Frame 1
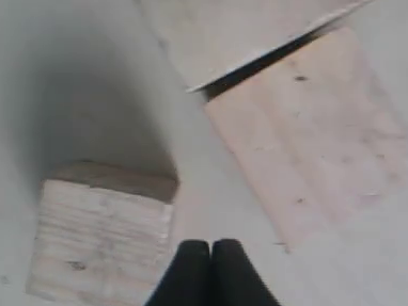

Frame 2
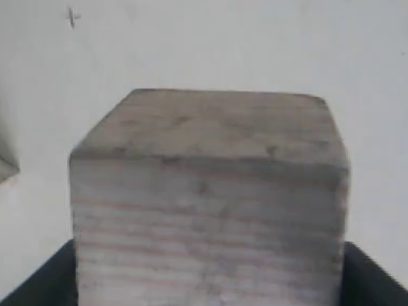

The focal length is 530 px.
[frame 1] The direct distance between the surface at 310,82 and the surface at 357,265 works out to 11.1 cm.
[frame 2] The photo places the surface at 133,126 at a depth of 10.6 cm.
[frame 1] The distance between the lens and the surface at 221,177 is 25.1 cm.
